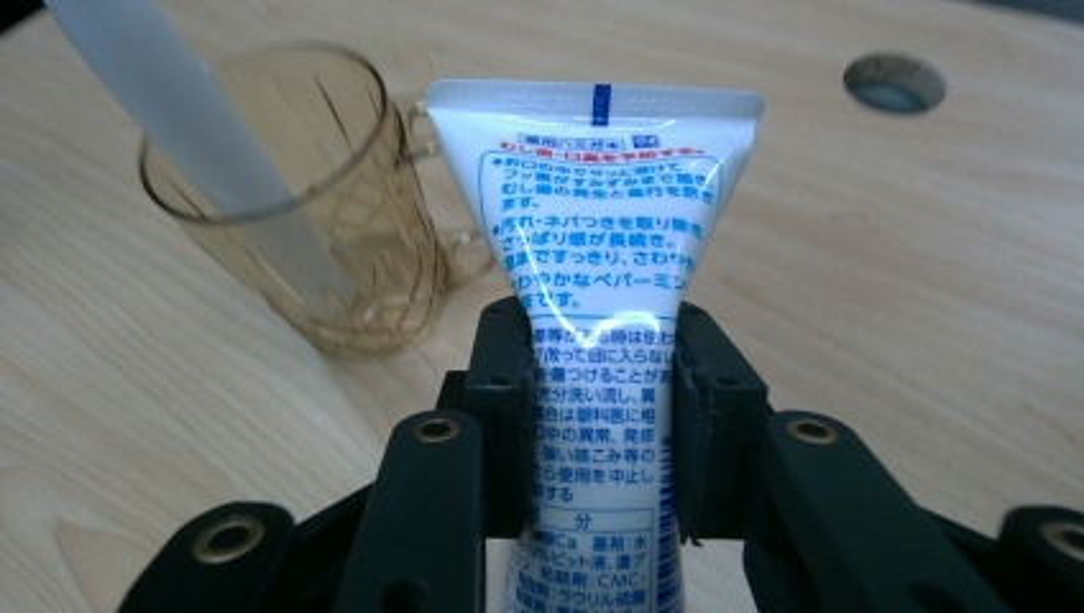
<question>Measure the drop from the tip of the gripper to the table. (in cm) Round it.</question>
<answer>The drop is 11 cm.</answer>
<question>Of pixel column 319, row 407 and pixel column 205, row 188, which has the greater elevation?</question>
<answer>It's pixel column 205, row 188.</answer>
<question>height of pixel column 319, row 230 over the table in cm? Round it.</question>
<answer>Its height is 8 cm.</answer>
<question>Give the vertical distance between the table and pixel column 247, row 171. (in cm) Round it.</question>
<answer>It's 10 cm up.</answer>
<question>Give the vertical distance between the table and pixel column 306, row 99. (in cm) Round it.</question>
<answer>Its height is 8 cm.</answer>
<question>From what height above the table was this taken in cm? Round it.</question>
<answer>The camera is at 21 cm.</answer>
